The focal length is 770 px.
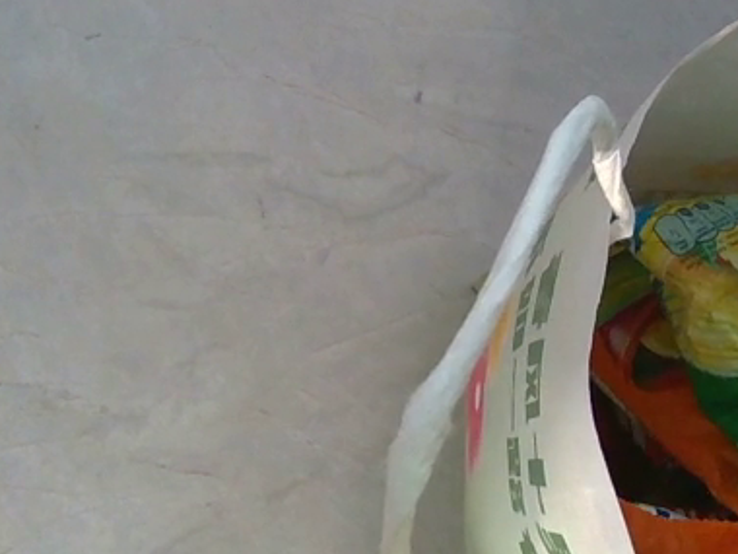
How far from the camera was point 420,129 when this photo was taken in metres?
0.443

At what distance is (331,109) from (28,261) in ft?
0.587

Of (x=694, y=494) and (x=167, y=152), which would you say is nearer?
(x=694, y=494)

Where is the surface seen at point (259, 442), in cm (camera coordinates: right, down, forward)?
(-5.4, 8.2, 37.8)

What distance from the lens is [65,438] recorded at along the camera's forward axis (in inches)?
14.53

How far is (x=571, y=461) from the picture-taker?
0.134 m

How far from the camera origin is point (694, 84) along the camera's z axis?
0.202 m

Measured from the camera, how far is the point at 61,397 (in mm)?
375

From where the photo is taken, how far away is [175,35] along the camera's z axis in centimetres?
44.5

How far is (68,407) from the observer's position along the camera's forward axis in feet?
1.226

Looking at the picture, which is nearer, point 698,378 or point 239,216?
point 698,378

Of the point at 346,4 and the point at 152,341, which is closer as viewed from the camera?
the point at 152,341

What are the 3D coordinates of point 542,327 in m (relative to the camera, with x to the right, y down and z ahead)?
(0.034, 0.010, 0.146)

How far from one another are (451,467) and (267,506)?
0.093m

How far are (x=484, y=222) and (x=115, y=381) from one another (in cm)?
21.2

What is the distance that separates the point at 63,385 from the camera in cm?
37.7

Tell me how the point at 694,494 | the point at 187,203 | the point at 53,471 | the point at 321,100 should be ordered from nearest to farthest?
the point at 694,494
the point at 53,471
the point at 187,203
the point at 321,100

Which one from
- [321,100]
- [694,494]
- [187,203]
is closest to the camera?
[694,494]

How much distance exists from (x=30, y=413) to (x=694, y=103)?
32.1cm

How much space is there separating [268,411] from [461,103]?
0.209 meters

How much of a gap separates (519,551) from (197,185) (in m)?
0.316

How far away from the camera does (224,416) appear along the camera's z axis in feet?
1.246

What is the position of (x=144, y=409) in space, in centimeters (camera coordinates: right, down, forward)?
(-10.9, 6.5, 37.7)
